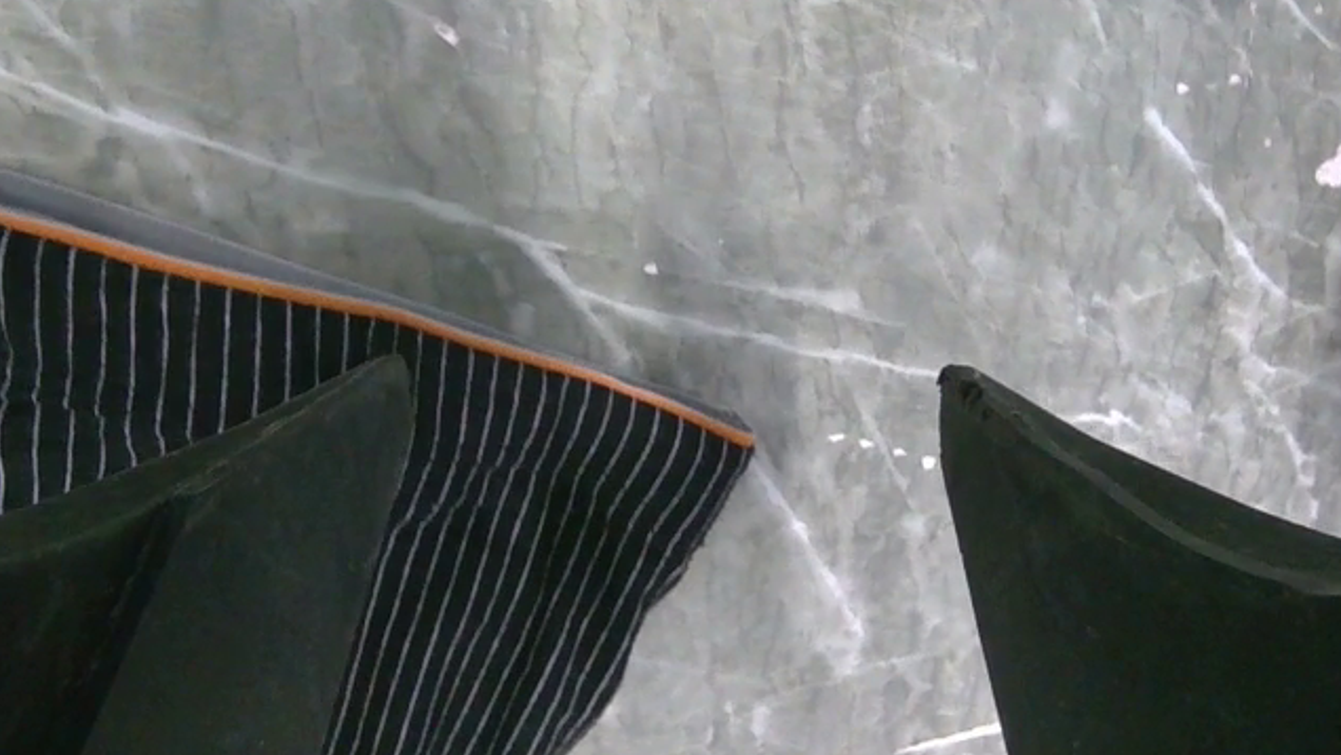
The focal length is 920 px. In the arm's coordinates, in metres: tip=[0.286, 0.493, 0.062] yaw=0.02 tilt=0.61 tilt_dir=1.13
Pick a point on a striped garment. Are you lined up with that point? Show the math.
Striped garment: at (72, 334)
Going straight down, the gripper lands at: (607, 285)
Error right in the image ≈ -0.091 m
Error up in the image ≈ 0.010 m, after correcting for the viewing angle (in raw pixels, the point is below the landing spot)
Image right, in the arm's axes = (cos(yaw), sin(yaw)) = (cos(0.02), sin(0.02)) = (1.000, 0.020)
Image up, in the arm's axes = (-sin(yaw), cos(yaw)) = (-0.020, 1.000)
Move = error right * image right + error up * image up = -0.091 * (1.000, 0.020) + 0.010 * (-0.020, 1.000) = (-0.091, 0.008) m
New position = tip + move = (0.286, 0.493) + (-0.091, 0.008) = (0.195, 0.501) m
Length of the move = sqrt((-0.091)^2 + 0.008^2) = 0.091 m
Lined up (within 0.02 m)? 0.091 >= 0.02, so no
